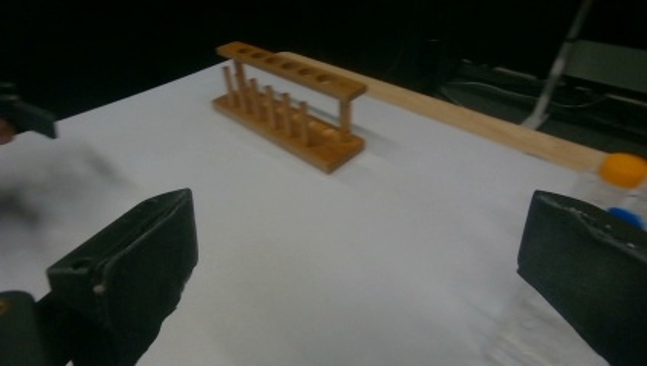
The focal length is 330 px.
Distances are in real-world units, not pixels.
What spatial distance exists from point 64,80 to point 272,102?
25.35 inches

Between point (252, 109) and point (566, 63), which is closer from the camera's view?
point (252, 109)

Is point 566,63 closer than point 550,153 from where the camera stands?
No

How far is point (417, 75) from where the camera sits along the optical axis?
1661 mm

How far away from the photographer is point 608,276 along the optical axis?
0.07 meters

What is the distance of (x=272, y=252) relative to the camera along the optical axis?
0.982 ft

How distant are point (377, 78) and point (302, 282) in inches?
61.25

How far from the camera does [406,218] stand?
12.75 inches

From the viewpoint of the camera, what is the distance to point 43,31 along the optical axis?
702 mm

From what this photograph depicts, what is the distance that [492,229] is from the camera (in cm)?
31.0

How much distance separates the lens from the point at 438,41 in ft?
5.17

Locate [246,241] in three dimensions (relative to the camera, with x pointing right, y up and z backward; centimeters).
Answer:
(-7.1, -5.4, -31.1)

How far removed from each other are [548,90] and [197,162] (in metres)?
1.61

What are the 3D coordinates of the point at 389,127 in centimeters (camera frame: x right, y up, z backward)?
(9.2, 7.7, -45.2)

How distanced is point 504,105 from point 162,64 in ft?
5.22

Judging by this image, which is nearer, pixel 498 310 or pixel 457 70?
pixel 498 310

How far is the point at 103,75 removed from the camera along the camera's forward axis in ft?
2.69
